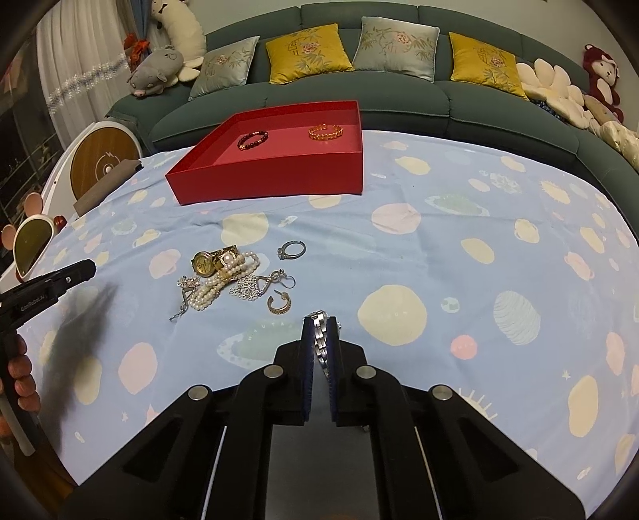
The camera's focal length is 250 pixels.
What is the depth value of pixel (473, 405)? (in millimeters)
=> About 109 millimeters.
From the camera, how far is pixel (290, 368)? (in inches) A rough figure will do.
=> 3 inches.
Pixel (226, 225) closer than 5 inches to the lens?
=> Nope.
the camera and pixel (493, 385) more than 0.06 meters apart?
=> Yep.
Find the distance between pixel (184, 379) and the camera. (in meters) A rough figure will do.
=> The camera is 0.14 meters from pixel (184, 379).
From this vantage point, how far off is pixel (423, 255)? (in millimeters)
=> That's 190 millimeters.
